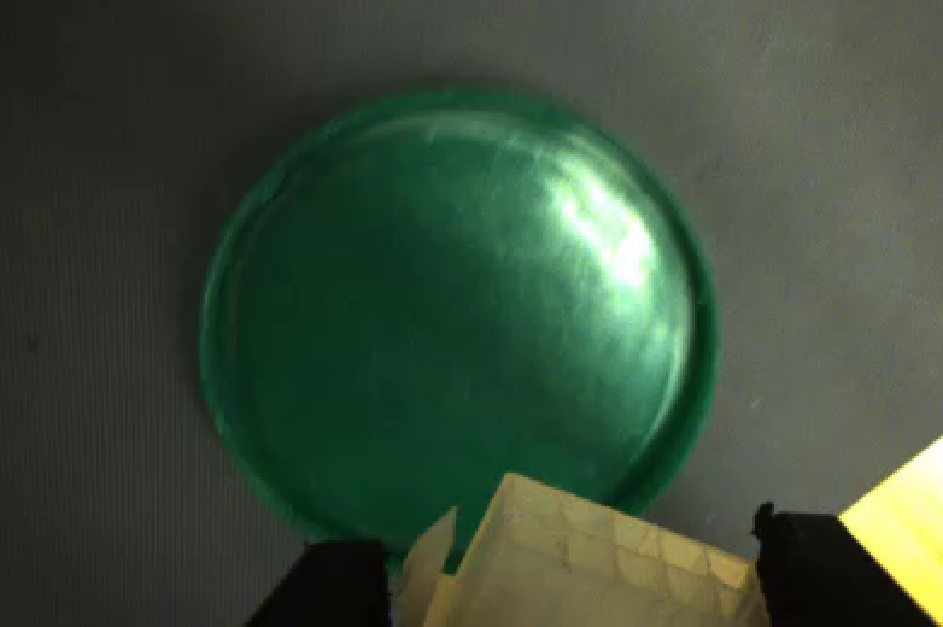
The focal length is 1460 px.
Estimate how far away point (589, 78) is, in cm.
19.2
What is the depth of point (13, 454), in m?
0.201
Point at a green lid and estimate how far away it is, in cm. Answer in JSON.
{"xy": [457, 297], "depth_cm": 19.6}
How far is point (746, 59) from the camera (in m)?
0.194
